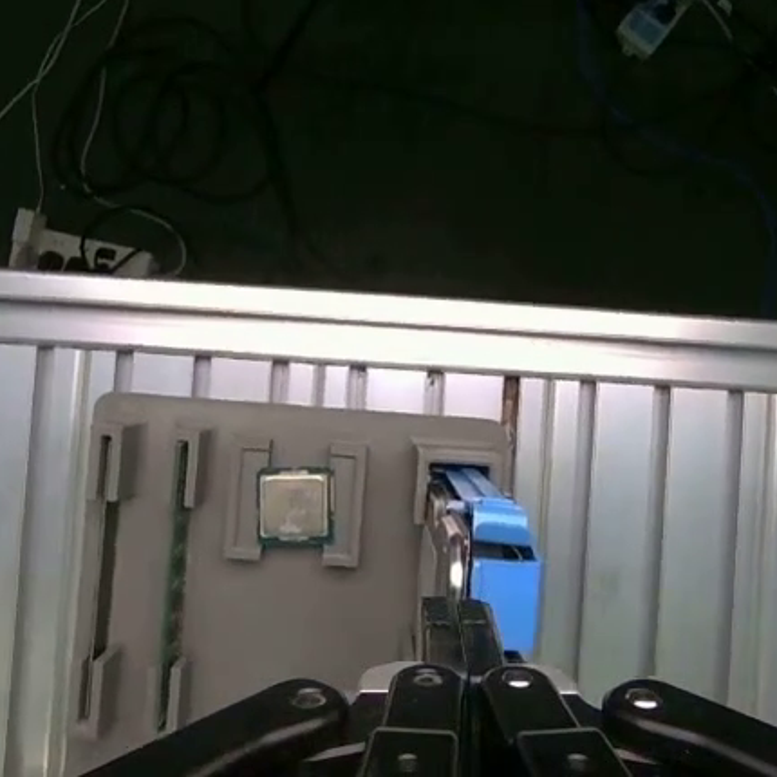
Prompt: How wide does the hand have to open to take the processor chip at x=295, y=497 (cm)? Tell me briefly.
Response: To grasp the processor chip at x=295, y=497, the gripper must open about 3.5 cm.

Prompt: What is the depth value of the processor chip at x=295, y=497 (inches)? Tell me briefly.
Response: The processor chip at x=295, y=497 has a depth from the camera of 13.6 in.

